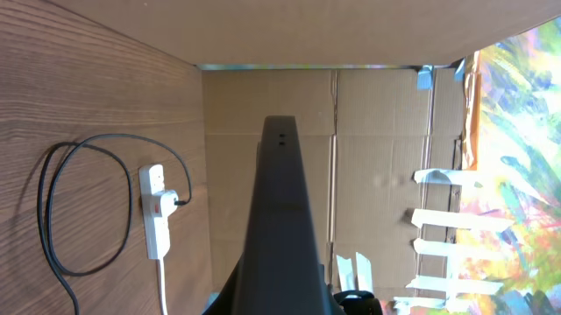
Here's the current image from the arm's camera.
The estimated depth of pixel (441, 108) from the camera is 0.890 m.
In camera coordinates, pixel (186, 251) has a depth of 0.809 m.
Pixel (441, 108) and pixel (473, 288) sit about 0.630 m from each other.
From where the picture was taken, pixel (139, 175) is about 0.579 m away.
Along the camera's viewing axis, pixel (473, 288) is 0.970 m out.
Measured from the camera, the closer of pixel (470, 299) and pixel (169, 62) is pixel (169, 62).
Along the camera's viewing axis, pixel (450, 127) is 0.896 m out.
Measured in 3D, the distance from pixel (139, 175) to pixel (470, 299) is 1.122 m.
